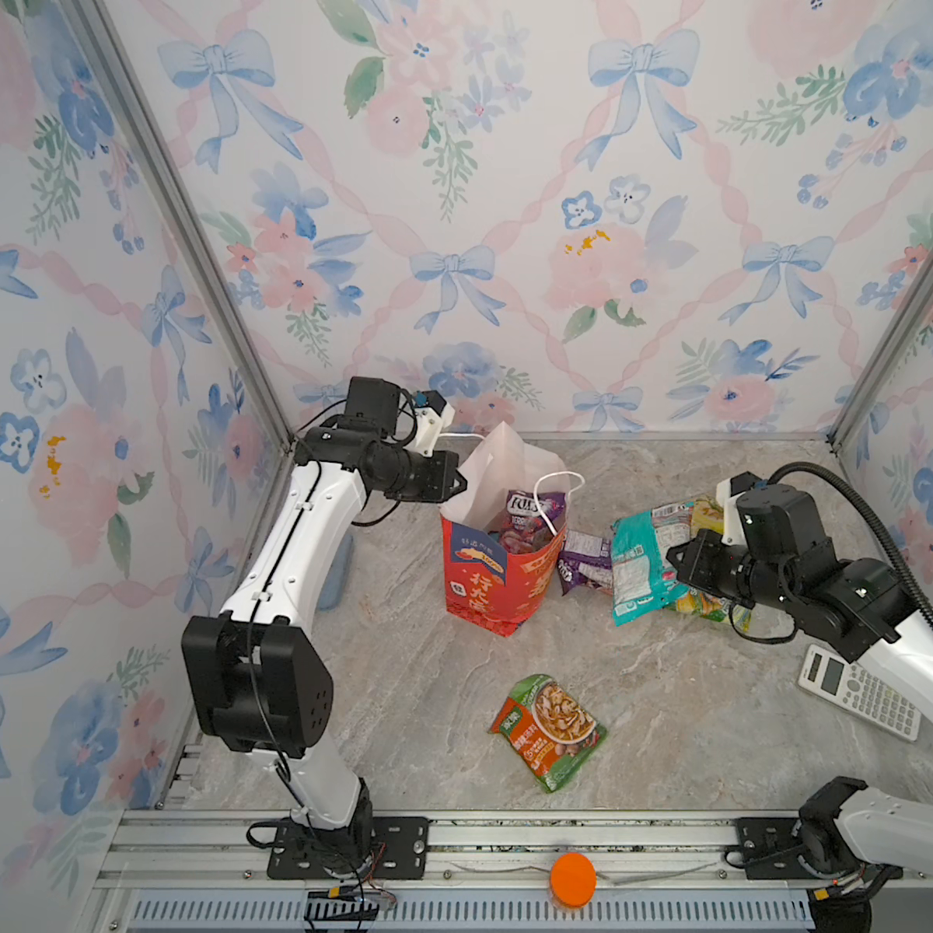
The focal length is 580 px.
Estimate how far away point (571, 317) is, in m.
1.059
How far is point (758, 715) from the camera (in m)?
0.869
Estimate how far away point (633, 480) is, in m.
1.164
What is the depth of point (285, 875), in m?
0.733
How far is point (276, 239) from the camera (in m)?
0.935
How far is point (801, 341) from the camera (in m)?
1.093
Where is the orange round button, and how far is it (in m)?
(573, 875), 0.659 m
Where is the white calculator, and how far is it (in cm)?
(812, 674), 89.2 cm
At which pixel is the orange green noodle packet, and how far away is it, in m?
(555, 735), 0.839 m
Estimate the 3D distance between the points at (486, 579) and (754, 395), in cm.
71.8
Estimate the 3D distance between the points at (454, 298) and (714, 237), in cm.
44.8
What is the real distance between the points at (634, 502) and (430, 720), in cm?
54.1
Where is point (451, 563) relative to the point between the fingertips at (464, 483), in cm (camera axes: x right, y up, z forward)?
-1.8, -11.4, -0.7
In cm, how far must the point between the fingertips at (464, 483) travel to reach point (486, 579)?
14.2
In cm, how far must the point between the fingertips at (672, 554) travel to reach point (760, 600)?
16.5
